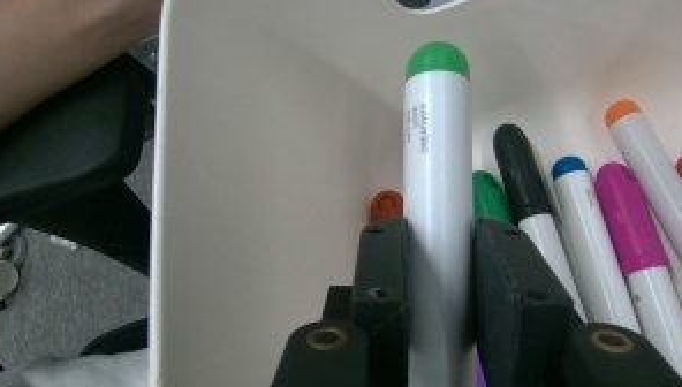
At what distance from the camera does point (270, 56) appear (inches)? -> Approximately 6.1 in.
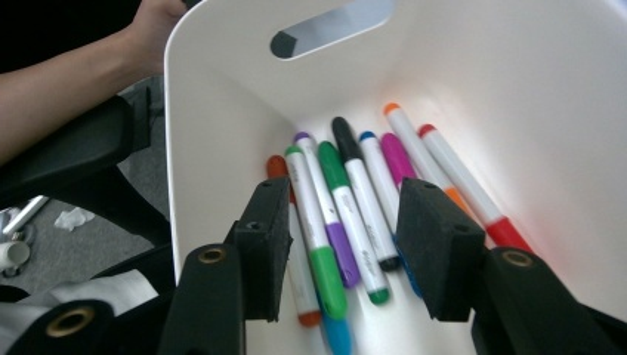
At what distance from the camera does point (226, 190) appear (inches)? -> Approximately 6.9 in.
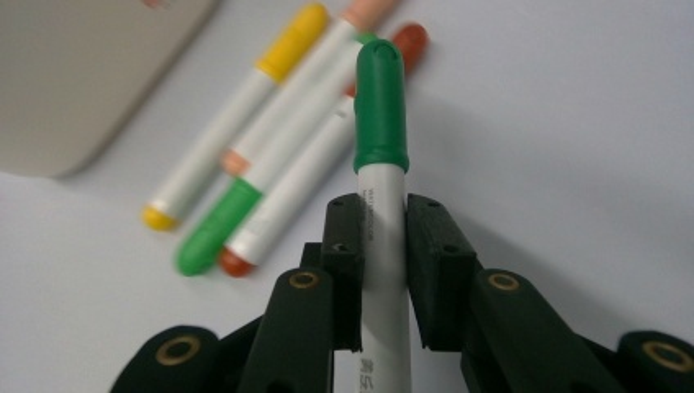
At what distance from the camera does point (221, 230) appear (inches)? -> Approximately 5.9 in.
